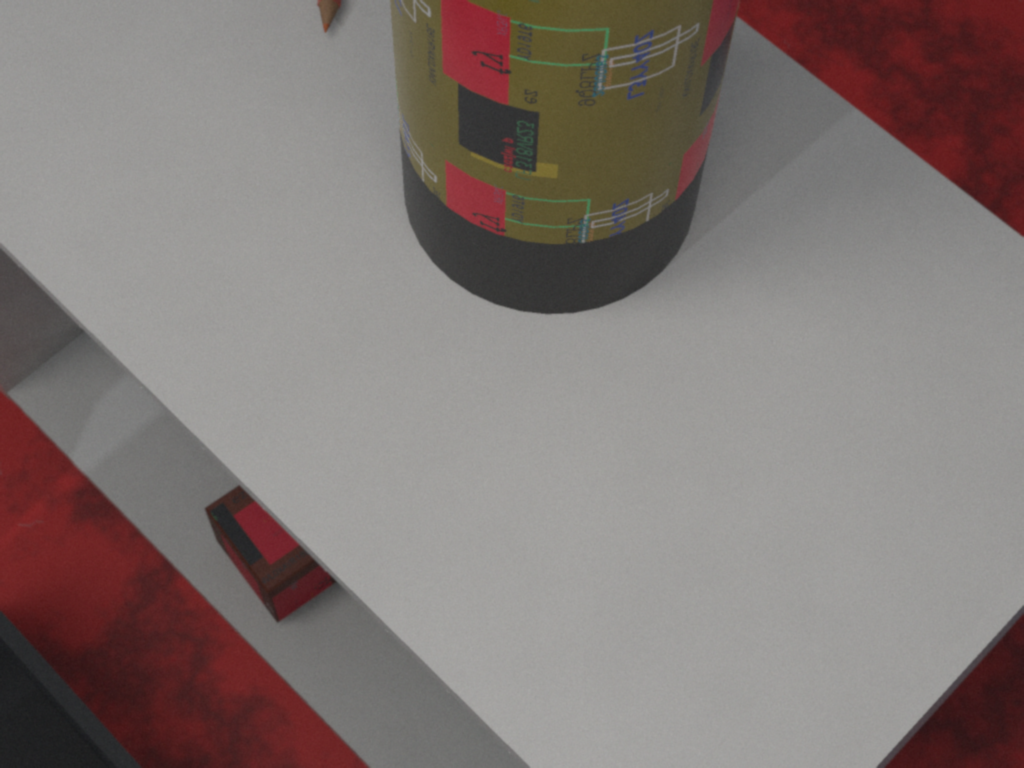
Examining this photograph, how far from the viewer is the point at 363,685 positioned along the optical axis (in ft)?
2.26

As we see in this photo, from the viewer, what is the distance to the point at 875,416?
493 millimetres

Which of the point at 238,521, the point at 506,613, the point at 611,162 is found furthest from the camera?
the point at 238,521

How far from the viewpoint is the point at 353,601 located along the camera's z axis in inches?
27.76

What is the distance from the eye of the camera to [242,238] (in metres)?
0.52

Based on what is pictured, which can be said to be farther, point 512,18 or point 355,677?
point 355,677

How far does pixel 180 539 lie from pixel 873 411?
330 millimetres

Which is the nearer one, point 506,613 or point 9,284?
point 506,613

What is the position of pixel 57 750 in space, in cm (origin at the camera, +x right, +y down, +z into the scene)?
(-17.7, 14.3, 67.9)

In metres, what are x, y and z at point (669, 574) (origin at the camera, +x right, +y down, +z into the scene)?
(0.043, 0.051, 0.471)

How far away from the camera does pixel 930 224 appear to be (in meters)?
0.52

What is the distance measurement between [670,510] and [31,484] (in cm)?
35.1

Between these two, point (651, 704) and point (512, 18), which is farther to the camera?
point (651, 704)

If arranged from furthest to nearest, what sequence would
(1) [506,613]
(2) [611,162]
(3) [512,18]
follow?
(1) [506,613] > (2) [611,162] > (3) [512,18]

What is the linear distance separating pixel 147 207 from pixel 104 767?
0.26 metres

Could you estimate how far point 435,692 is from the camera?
689mm

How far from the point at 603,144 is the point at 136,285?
156 millimetres

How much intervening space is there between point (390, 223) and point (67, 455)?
272mm

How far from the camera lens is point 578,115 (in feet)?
1.36

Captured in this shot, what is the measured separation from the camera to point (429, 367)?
0.50m

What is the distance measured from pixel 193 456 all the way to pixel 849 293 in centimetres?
32.6

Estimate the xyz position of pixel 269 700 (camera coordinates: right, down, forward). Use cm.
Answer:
(-9.6, 12.6, 69.2)

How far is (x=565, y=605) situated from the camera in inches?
18.38
